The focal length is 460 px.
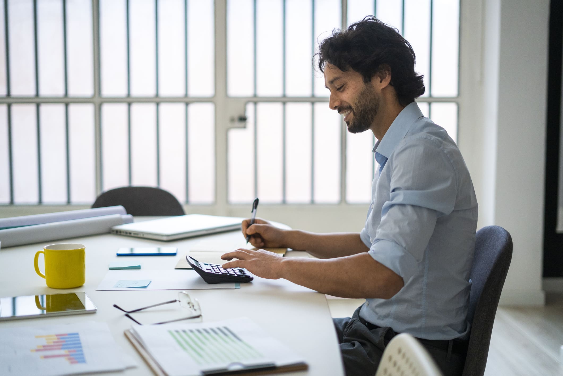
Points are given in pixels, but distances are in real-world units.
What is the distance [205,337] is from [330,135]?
115 inches

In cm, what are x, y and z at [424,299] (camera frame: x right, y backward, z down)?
(36, -115, 28)

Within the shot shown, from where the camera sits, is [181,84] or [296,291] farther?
[181,84]

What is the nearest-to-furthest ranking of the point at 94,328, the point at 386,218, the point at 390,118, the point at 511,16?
the point at 94,328
the point at 386,218
the point at 390,118
the point at 511,16

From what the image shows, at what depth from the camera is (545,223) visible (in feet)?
11.4

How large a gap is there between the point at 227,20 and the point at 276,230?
7.75 feet

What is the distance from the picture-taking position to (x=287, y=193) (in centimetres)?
366

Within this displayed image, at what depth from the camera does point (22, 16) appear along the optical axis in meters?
3.52

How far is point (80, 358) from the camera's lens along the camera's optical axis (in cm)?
71

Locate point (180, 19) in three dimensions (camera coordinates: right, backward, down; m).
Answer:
(-0.78, -3.52, -1.29)

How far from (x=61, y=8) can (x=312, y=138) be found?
2169 millimetres

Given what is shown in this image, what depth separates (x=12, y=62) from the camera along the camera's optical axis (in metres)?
3.57

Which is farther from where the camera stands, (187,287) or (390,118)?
(390,118)

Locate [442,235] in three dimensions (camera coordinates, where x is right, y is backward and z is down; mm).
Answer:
(408, -1153, 121)

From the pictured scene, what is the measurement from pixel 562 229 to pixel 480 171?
77 centimetres

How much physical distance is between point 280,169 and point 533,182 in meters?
1.85

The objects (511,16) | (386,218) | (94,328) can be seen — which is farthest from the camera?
(511,16)

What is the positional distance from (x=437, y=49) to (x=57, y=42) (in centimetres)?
297

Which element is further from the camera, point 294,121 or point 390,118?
point 294,121

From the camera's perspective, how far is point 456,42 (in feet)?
11.7

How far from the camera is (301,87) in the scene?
3576mm

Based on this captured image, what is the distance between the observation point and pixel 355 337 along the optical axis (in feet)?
3.93

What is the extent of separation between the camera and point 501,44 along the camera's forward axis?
3.17m
